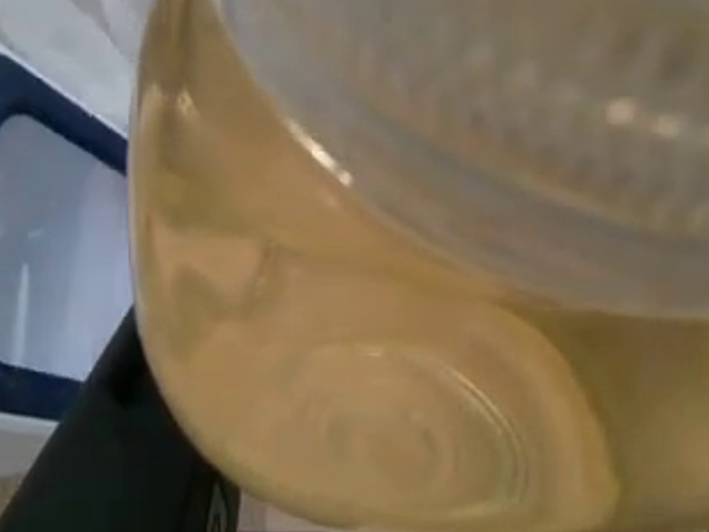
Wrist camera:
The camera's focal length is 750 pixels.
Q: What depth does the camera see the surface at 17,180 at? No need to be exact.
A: Somewhere near 18 centimetres.
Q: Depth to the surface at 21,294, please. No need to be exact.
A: Approximately 17 centimetres.
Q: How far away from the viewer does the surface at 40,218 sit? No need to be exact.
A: Maybe 18 centimetres.
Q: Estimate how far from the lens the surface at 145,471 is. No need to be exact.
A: Approximately 8 centimetres.
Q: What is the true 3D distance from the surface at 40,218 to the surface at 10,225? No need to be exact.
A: Estimated: 1 centimetre.
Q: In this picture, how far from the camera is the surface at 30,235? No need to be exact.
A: Depth: 18 centimetres.
